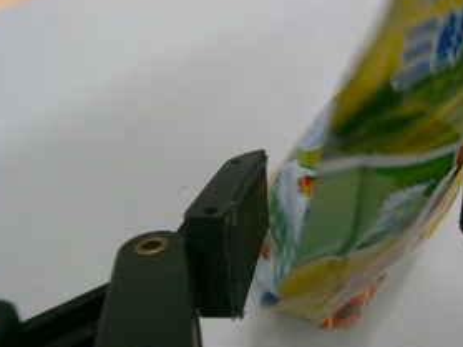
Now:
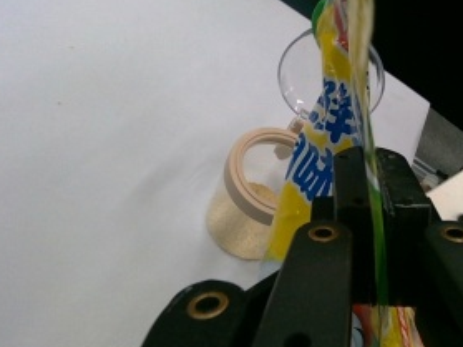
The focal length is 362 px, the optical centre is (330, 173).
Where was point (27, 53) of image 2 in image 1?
[301, 1]
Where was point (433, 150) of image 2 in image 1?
out of view
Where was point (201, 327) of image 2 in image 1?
on the gripper
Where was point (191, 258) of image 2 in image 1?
out of view
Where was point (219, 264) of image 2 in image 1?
out of view
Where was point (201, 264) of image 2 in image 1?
out of view
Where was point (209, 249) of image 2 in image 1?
out of view
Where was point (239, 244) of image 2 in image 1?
out of view
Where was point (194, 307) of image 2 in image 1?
on the gripper
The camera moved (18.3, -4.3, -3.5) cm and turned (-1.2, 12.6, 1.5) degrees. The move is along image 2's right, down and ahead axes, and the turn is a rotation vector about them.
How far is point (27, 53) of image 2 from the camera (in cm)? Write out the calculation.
In image 1: (301, 1)
Lens distortion: small
Without the rotation = (301, 1) rotated by (1.2, -12.6, -1.5) degrees = (212, -14)
Shift in x = 212 - 27 = 185 px
Pixels from centre = 212 - 330 = -118 px
Depth = (focal length × move right - pixels from centre × move ahead) / shift = (362 × 18.3 - (-118) × (-3.5)) / 185 = (6624.6 - 413) / 185 = 6211.6 / 185 = 33.6 cm
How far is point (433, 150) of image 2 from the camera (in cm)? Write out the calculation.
In image 1: out of view, so can't triangulate
Depth by eye ≈ 158.6 cm
